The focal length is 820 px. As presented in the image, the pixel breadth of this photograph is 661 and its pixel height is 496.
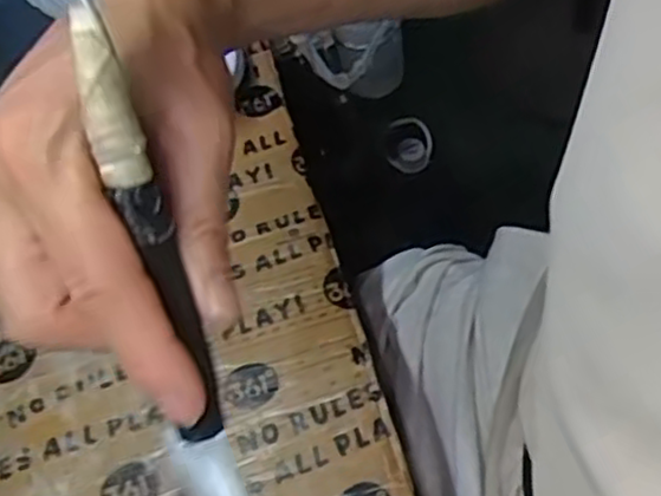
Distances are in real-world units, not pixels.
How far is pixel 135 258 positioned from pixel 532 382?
181mm

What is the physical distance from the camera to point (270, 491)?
496 mm

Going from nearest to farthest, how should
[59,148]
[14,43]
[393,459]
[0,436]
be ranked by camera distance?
[59,148], [393,459], [0,436], [14,43]

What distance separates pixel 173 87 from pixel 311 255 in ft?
1.05

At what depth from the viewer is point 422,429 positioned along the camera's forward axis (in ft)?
2.01

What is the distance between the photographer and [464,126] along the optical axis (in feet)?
3.87

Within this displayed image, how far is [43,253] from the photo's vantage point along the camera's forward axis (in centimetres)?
25.4

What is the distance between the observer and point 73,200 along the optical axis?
239 millimetres

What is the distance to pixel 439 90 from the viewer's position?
44.49 inches

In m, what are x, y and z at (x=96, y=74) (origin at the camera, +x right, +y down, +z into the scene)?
(-0.062, -0.047, 0.232)

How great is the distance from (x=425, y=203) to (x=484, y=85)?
0.660 ft

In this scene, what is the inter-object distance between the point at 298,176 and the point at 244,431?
188 mm

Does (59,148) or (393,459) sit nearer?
(59,148)

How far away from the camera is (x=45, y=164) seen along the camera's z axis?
23.8 centimetres

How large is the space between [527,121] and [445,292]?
652 millimetres

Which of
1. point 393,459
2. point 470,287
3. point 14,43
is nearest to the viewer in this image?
point 393,459

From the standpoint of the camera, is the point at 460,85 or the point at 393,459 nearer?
the point at 393,459

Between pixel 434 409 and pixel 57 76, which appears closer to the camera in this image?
pixel 57 76

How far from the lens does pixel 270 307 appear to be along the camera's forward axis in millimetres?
559

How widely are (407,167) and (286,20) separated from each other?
2.855 feet

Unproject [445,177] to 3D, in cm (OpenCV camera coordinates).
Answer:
(17.3, -10.6, 121.6)

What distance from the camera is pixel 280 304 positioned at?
0.56 meters

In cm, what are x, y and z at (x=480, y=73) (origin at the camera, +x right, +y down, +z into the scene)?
(21.2, -24.7, 113.1)
